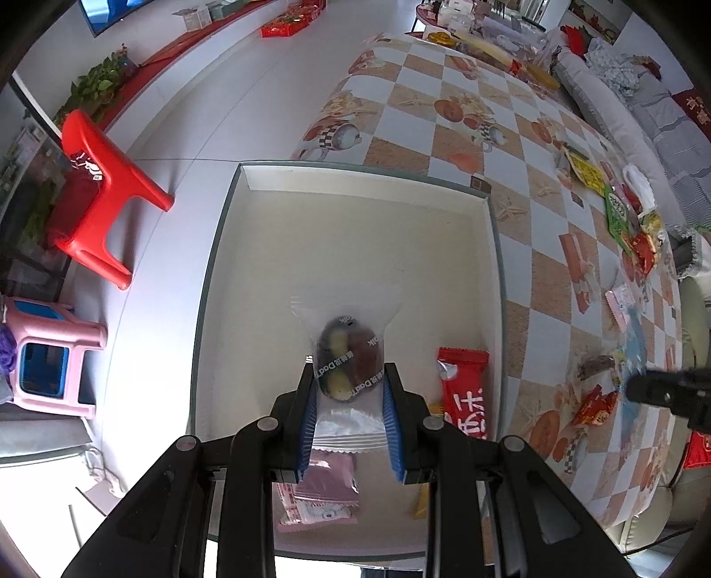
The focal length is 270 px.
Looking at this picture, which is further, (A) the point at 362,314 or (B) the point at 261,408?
(B) the point at 261,408

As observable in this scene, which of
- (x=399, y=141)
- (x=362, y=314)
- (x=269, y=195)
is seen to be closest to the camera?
(x=362, y=314)

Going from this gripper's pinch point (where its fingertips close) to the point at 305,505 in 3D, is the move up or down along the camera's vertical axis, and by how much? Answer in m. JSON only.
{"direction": "down", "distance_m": 0.094}

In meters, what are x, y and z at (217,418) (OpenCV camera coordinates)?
(-0.095, 0.083, 0.168)

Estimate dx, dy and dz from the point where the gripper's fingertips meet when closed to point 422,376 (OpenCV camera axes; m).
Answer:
(0.053, 0.018, 0.056)

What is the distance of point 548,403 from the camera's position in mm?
191

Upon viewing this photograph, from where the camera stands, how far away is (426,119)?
0.850 feet

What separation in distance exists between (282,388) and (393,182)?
174 millimetres

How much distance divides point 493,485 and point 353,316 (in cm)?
8.1

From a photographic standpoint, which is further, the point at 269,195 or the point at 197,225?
the point at 197,225

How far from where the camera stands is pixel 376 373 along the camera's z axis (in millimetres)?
104

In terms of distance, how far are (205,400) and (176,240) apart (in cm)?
85.2

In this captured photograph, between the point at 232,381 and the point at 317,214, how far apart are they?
0.471 feet

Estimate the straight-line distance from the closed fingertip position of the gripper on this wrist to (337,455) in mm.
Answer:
58

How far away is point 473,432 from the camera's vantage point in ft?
0.503

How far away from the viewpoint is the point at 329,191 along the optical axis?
0.214 metres

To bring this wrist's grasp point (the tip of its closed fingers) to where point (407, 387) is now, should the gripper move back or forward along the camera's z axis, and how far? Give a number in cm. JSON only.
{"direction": "forward", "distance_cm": 5.3}

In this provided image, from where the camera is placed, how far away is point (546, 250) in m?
0.227

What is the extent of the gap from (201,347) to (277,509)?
0.128 m

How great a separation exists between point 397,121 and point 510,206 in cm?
15.4

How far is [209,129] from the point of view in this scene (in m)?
0.919

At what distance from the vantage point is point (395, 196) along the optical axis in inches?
8.38

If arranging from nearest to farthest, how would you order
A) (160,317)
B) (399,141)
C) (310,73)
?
(399,141), (160,317), (310,73)

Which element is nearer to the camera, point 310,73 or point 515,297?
point 515,297

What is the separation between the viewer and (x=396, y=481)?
0.544 ft

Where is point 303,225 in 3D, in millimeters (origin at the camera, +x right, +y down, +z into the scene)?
(-36, -62, 208)

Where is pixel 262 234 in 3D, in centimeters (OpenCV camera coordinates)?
(-6.8, -5.4, 20.3)
